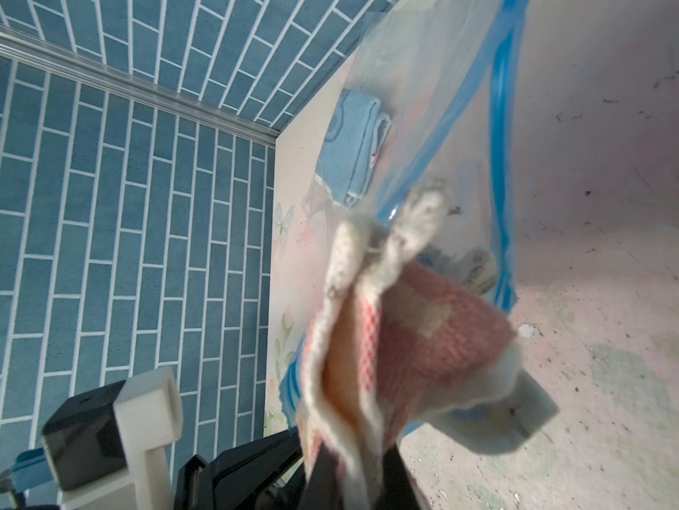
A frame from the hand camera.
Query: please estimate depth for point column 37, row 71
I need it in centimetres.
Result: 53.9 centimeters
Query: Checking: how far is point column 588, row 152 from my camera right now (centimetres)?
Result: 20.3 centimeters
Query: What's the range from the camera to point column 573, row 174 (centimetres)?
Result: 20.9 centimeters
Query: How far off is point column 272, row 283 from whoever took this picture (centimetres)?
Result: 67.0 centimeters
